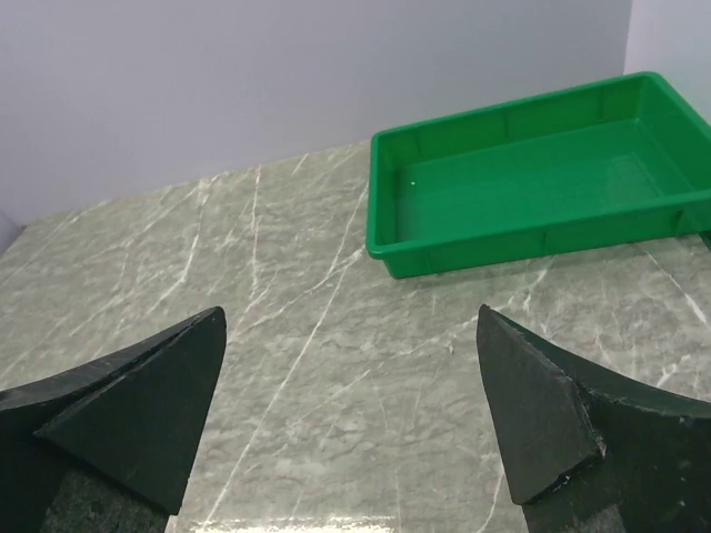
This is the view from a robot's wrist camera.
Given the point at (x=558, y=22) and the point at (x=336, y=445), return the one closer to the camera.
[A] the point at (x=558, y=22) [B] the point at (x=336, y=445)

B

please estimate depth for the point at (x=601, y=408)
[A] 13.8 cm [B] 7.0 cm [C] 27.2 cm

B

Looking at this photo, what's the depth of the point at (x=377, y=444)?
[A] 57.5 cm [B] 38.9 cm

B

